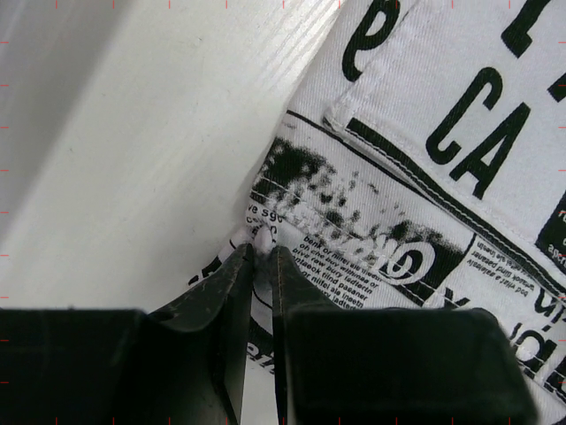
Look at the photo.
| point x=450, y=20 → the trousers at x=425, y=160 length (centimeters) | 4.9 |
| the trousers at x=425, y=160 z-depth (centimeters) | 13.2 |
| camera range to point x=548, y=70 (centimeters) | 12.5 |
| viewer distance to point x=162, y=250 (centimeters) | 15.6 |
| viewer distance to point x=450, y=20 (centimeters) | 12.1 |
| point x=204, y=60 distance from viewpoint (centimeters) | 13.3 |
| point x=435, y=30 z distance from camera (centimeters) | 12.1 |
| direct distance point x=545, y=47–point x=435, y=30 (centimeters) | 4.2 |
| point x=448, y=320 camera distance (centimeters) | 3.4 |
